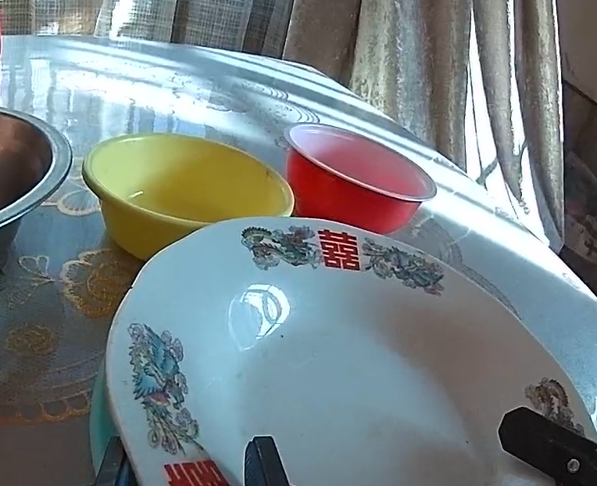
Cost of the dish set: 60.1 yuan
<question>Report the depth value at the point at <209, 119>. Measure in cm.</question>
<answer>About 47.2cm from the camera.</answer>
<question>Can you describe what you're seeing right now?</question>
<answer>A large white plate with red characters and colourful floral designs is close to my gripper, with yellow, red and metal bowls behind it and curtains in the background.</answer>
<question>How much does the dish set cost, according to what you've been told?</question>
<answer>The dish set costs 60.1 yuan.</answer>
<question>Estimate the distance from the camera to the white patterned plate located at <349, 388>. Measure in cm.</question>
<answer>Maybe 19.0cm.</answer>
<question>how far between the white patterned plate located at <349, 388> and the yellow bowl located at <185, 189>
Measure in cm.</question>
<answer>About 17.0cm apart.</answer>
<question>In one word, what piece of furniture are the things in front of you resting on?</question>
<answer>Table</answer>
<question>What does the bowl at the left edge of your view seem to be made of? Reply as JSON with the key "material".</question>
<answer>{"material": "metal"}</answer>
